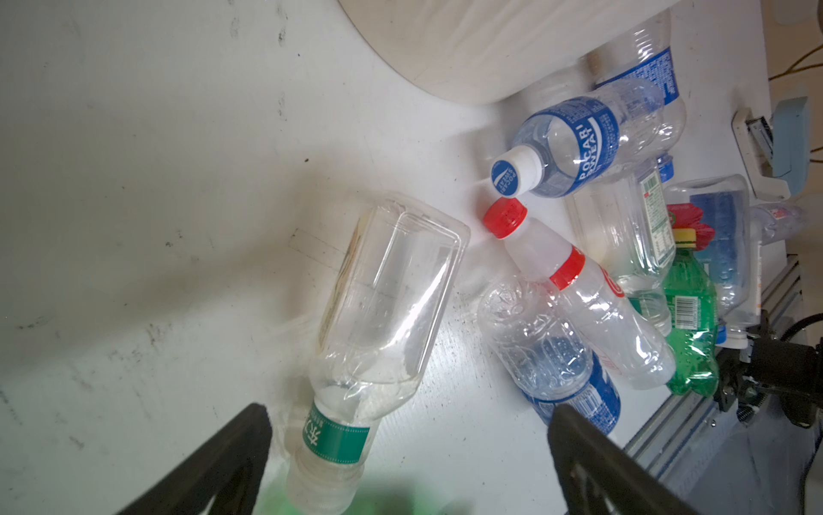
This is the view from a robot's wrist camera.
Q: fingertip offset to the Pocari Sweat bottle @ (598, 129) in gripper frame? Answer: 5.1 inches right / 2.8 inches up / 5.9 inches forward
how much to nudge the hand left or right for the labelled bottle @ (627, 342) Answer: 6.9 inches right
How far away is the green bottle @ (690, 290) from the hand's fingertips? Answer: 13.4 inches
Along the direction of approach, how far does the labelled bottle @ (627, 342) lie ahead of the tips? Answer: 4.5 inches
